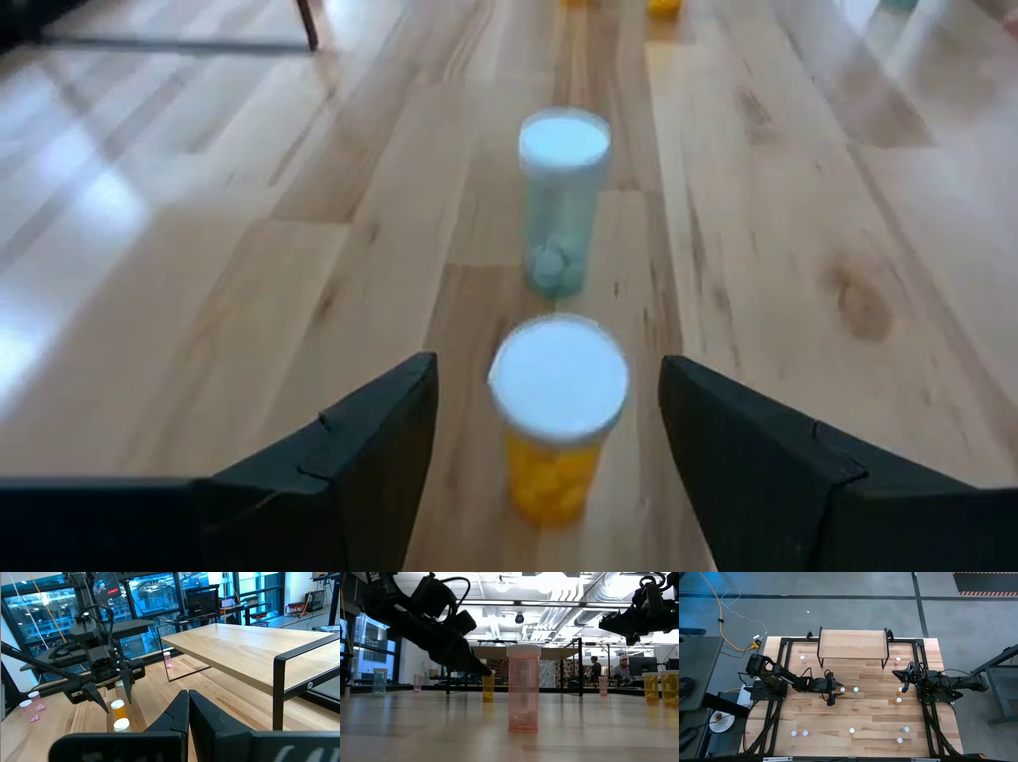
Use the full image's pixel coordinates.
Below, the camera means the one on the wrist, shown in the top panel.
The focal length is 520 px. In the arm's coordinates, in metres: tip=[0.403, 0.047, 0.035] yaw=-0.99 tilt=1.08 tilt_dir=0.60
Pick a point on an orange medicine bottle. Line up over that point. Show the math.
Orange medicine bottle: pixel (554, 417)
Going straight down, the gripper lands at: (559, 379)
Error right in the image ≈ -0.002 m
Error up in the image ≈ -0.012 m
Image right, in the arm's axes = (cos(yaw), sin(yaw)) = (cos(-0.99), sin(-0.99)) = (0.549, -0.836)
Image up, in the arm's axes = (-sin(yaw), cos(yaw)) = (0.836, 0.549)
Move = error right × image right + error up × image up = -0.002 × (0.549, -0.836) + (-0.012) × (0.836, 0.549) = (-0.011, -0.005) m
Target = tip + move = (0.403, 0.047) + (-0.011, -0.005) = (0.392, 0.042) m
Distance to move = √((-0.011)² + (-0.005)²) = 0.012 m
Lined up to begin with (within 0.02 m)? 0.012 < 0.02, so yes
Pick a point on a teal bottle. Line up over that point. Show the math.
Teal bottle: pixel (560, 202)
Going straight down, the gripper lands at: (559, 379)
Error right in the image ≈ 0.005 m
Error up in the image ≈ 0.065 m
Image right, in the arm's axes = (cos(yaw), sin(yaw)) = (cos(-0.99), sin(-0.99)) = (0.549, -0.836)
Image up, in the arm's axes = (-sin(yaw), cos(yaw)) = (0.836, 0.549)
Move = error right × image right + error up × image up = 0.005 × (0.549, -0.836) + 0.065 × (0.836, 0.549) = (0.057, 0.032) m
Target = tip + move = (0.403, 0.047) + (0.057, 0.032) = (0.460, 0.079) m
Distance to move = √(0.057² + 0.032²) = 0.065 m
Lined up to begin with (within 0.02 m)? 0.065 ≥ 0.02, so no
